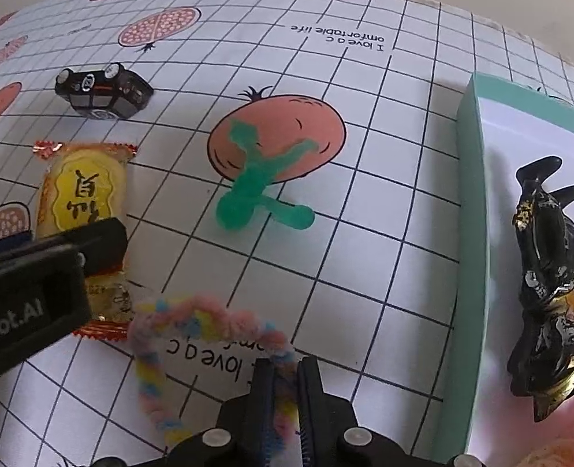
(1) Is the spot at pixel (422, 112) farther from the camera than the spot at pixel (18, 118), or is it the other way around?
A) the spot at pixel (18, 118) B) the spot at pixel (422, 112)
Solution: A
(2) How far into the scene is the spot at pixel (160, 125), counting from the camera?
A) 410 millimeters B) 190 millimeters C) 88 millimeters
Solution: B
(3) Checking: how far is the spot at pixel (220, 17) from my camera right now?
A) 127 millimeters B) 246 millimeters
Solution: B
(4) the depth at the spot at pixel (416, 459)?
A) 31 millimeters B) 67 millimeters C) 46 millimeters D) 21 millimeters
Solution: B
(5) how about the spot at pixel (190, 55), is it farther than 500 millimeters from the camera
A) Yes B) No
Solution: B
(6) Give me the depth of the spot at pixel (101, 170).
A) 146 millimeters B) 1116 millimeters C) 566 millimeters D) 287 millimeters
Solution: A
